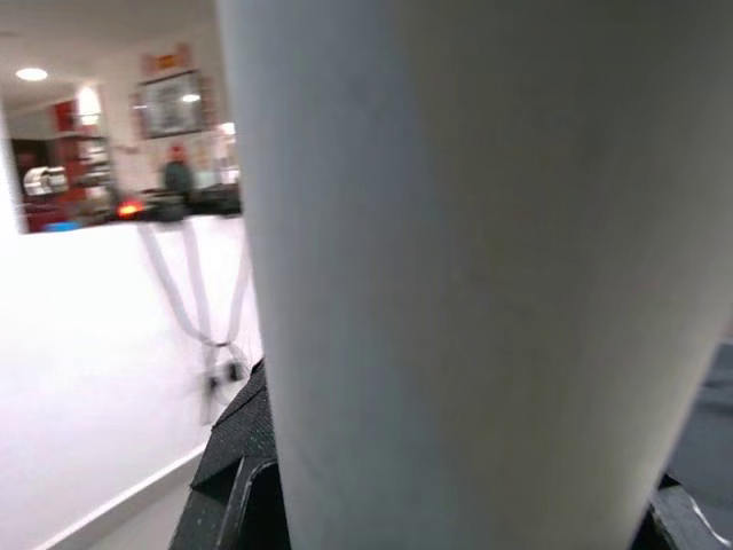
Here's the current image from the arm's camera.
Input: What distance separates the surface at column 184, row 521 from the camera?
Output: 62 mm from the camera.
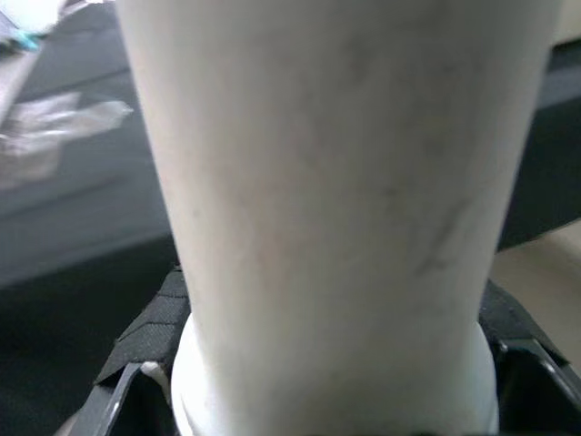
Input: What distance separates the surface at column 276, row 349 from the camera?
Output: 53 mm from the camera.
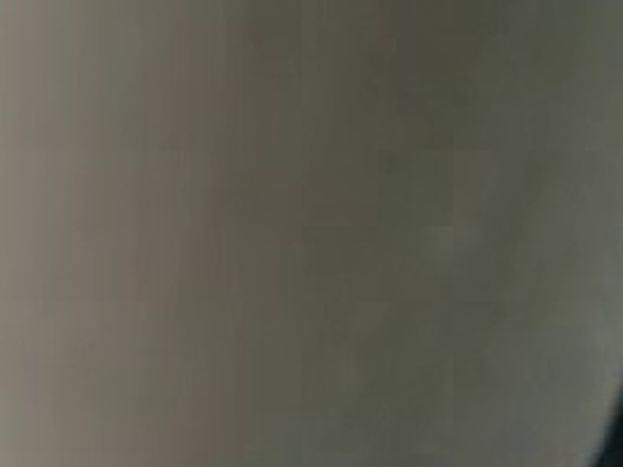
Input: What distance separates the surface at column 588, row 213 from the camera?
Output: 51 mm from the camera.
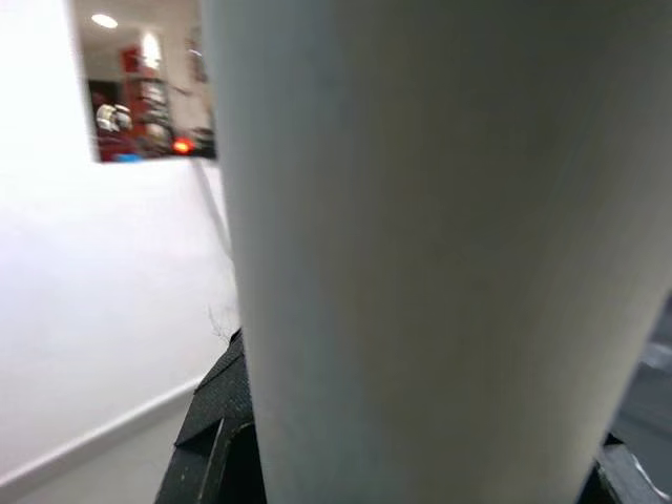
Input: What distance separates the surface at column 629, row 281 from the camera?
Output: 48 mm from the camera.
